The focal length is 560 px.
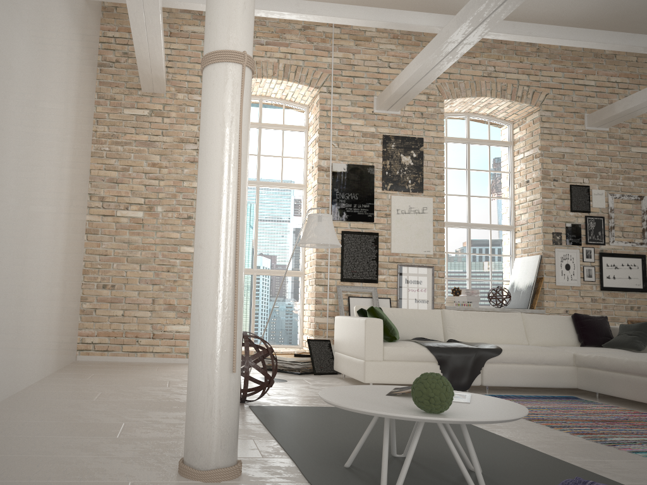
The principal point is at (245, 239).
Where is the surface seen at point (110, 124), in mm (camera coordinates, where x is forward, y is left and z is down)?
(7320, 1762, -1494)

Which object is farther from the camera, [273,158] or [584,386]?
[273,158]

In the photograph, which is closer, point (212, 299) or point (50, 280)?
point (212, 299)

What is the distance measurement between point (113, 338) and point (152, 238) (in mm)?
1341

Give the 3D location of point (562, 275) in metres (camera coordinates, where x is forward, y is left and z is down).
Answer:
(7.81, -4.38, 0.49)

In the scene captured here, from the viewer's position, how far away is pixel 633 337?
5734 millimetres

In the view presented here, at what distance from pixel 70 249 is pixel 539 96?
678cm

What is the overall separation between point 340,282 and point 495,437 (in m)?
4.09

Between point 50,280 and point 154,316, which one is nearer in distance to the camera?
point 50,280

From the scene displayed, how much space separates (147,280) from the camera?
7.15 metres

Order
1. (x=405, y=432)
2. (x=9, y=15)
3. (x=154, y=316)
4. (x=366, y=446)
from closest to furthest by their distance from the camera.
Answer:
(x=366, y=446)
(x=405, y=432)
(x=9, y=15)
(x=154, y=316)

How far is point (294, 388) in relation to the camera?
17.2 ft

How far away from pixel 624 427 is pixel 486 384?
1.45 meters

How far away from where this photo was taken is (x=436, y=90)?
7918mm

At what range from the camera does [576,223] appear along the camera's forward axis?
7941mm

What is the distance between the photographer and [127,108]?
291 inches

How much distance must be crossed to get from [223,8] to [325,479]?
7.14 ft

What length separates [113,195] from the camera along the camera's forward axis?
7.23 m

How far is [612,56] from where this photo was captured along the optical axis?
8.31 meters

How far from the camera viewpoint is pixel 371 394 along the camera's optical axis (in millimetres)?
2690

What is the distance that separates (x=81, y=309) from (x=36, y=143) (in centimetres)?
295

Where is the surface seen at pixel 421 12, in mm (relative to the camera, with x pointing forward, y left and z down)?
(6635, -2064, -2671)

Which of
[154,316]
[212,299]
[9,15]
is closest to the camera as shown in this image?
[212,299]
